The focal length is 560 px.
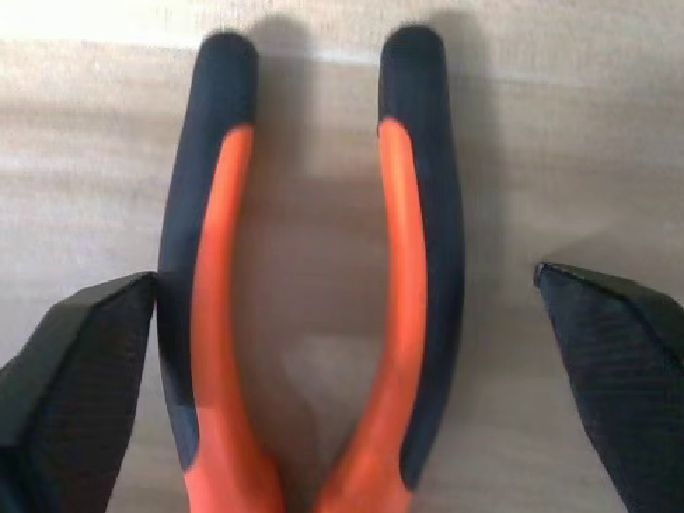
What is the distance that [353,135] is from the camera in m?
0.110

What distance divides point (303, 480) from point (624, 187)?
8.5 cm

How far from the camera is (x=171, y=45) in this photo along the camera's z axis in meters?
0.108

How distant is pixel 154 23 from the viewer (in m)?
0.108

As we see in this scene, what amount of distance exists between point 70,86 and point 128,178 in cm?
2.3

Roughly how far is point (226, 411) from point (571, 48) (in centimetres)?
9.5

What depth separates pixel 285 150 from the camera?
0.109m

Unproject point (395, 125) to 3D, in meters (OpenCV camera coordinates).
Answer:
(0.009, -0.023, 0.099)

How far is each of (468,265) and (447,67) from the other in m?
0.039

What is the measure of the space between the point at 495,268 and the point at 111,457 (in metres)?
0.076

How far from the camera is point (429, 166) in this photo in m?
0.098

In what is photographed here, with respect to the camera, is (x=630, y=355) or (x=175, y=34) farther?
(x=175, y=34)

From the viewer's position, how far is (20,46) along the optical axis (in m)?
0.107

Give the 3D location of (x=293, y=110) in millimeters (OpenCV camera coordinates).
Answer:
(-10, -29, 110)

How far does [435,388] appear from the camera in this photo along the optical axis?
0.095m

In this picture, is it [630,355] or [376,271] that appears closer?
[630,355]

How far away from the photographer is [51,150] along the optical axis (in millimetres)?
108

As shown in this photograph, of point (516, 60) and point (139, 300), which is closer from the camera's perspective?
point (139, 300)

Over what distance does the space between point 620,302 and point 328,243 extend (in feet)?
0.167

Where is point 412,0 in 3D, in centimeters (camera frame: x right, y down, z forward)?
(1.4, -5.1, 10.9)

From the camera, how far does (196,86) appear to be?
10.0cm
